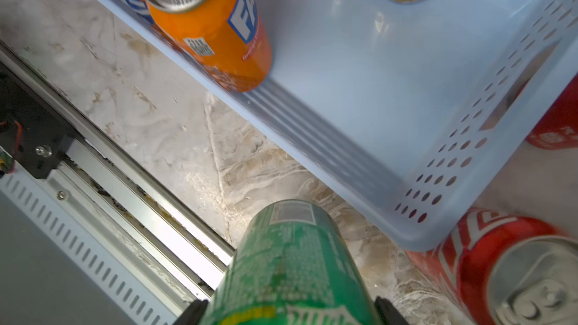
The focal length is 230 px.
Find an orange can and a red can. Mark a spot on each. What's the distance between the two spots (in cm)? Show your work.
Orange can: at (202, 8), depth ≈ 13.5 cm
Red can: at (526, 281), depth ≈ 11.4 cm
Offset in the image plane ≈ 21.6 cm
Depth offset = 13.5 − 11.4 = 2.1 cm
Distance = √(offset in the image plane² + depth offset²) = √(21.6² + 2.1²) = 21.7 cm
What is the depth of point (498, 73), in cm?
19.8
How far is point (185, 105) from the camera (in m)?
0.257
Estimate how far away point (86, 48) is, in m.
0.274
